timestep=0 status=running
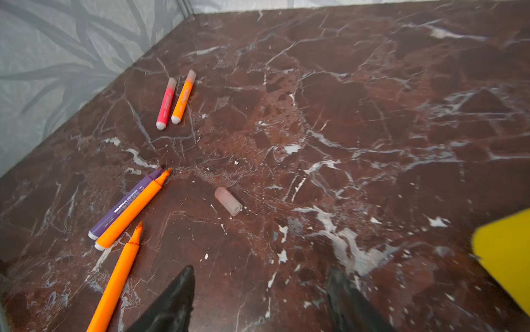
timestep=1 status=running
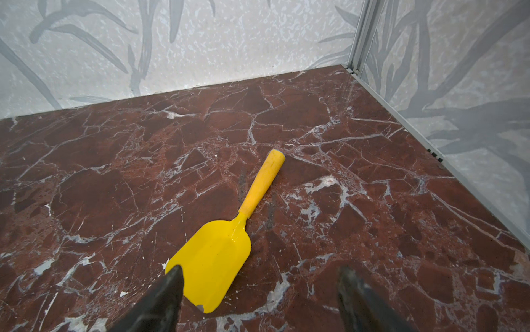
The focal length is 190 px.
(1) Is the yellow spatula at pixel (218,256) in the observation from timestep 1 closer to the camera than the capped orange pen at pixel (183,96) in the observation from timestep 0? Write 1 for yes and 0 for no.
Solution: 1
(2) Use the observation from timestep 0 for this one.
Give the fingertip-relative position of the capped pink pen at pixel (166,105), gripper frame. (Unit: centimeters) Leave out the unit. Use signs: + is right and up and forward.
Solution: [-17.2, 2.6, 30.9]
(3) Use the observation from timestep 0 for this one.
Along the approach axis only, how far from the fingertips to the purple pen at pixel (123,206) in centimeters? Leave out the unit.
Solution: 14.4
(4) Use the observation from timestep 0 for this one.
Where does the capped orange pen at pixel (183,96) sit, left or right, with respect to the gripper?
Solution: left
